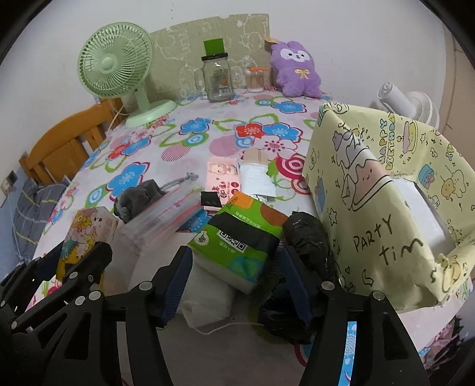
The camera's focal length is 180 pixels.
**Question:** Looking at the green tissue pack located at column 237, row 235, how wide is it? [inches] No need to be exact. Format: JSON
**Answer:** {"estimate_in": 2}

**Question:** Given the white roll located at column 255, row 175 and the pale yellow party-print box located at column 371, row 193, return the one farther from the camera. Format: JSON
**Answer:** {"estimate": "white roll"}

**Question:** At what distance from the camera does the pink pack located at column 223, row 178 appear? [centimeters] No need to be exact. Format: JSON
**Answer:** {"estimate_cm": 21}

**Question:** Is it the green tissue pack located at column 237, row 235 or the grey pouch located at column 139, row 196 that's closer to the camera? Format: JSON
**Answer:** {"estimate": "green tissue pack"}

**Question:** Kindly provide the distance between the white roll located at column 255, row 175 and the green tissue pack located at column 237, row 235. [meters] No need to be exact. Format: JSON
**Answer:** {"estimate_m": 0.09}

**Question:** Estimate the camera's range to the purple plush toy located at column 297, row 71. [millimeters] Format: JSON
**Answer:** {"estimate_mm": 388}

